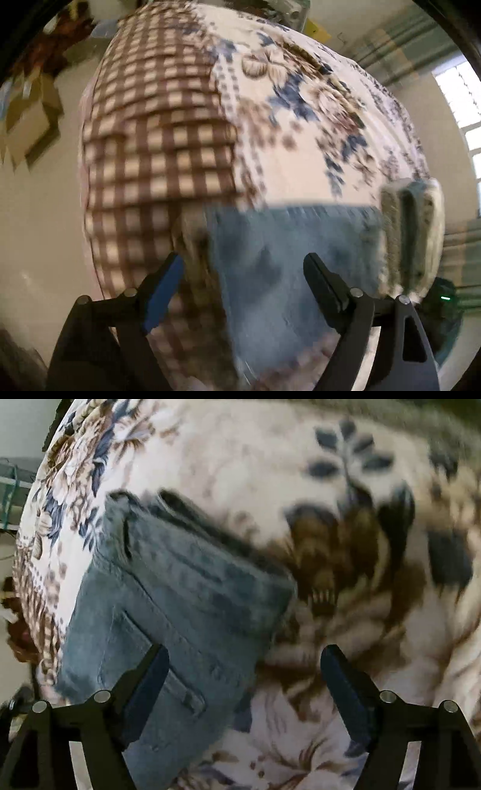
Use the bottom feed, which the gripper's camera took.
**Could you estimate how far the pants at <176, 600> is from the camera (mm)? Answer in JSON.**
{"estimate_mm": 171}

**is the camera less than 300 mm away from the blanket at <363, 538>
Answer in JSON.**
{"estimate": true}

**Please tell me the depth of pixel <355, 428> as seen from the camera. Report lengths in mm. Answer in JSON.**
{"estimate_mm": 138}

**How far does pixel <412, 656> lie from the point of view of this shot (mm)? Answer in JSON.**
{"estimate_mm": 134}

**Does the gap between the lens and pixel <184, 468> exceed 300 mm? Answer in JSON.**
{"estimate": false}

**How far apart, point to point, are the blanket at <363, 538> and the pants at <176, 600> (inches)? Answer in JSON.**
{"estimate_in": 5.5}

